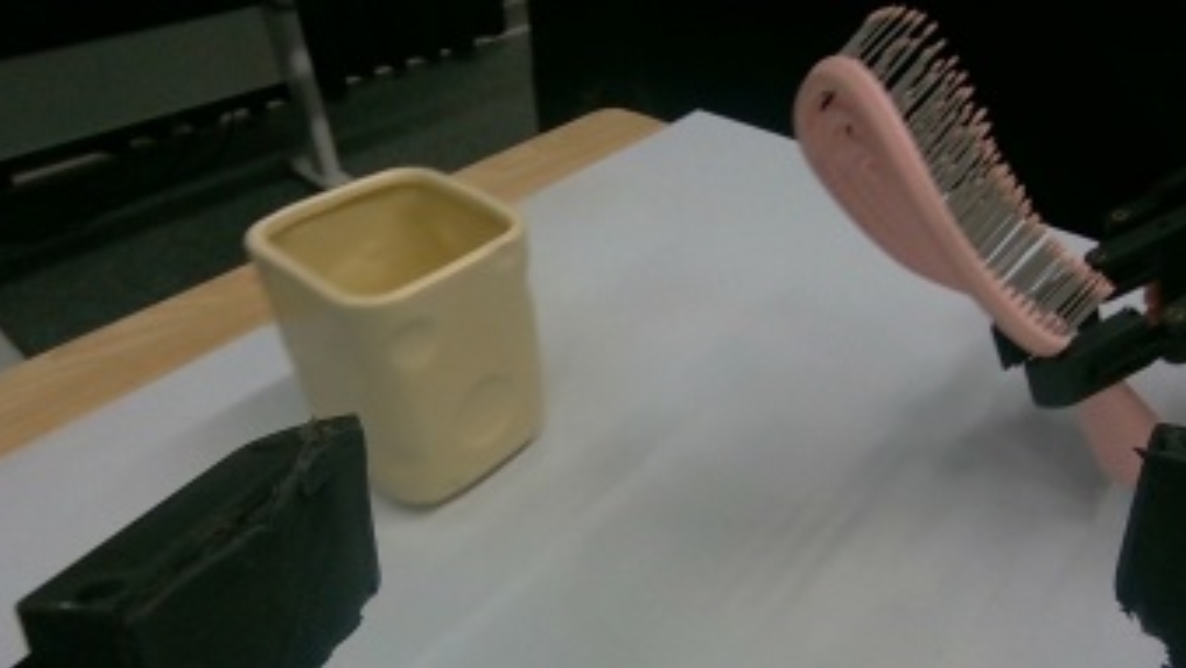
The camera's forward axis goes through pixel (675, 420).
### Locate the cream square cup in 3D relative to the camera. Output x, y, z in centimeters, where the axes are x right, y down, z forward.
(-12.4, -7.0, 33.0)

### What are the coordinates, in centimeters, of the pink hairbrush in a camera-centered frame with axes x right, y down, z forward?
(6.1, -6.6, 19.8)

